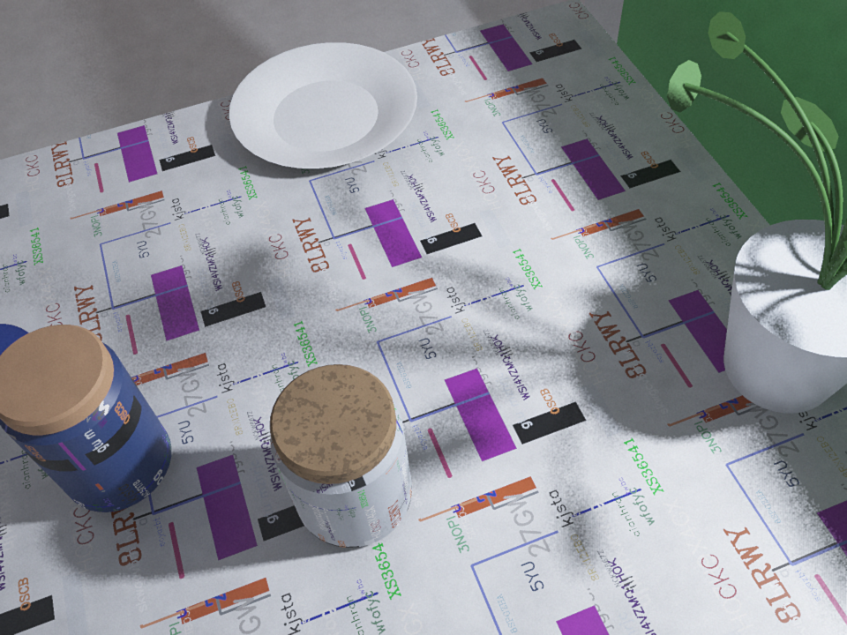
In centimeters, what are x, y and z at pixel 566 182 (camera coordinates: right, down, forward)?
(12.8, -12.1, 74.4)

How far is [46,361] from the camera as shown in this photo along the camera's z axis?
1.654 feet

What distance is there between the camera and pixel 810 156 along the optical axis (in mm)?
729

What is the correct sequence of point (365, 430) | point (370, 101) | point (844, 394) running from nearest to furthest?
1. point (365, 430)
2. point (844, 394)
3. point (370, 101)

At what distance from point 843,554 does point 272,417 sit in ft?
1.23

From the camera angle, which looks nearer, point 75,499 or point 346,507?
point 346,507

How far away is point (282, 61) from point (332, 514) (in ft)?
1.67

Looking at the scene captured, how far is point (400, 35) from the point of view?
198.5 cm

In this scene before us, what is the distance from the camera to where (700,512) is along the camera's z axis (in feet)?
1.84

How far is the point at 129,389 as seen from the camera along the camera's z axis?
52.8 cm

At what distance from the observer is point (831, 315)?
20.71 inches

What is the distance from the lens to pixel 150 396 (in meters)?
0.64

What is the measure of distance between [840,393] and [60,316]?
610 millimetres

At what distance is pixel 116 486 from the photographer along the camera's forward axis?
0.55m

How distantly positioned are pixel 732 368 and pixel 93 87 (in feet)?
5.75

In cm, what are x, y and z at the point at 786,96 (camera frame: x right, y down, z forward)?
(21.5, -13.1, 49.3)

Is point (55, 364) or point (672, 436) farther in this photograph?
point (672, 436)
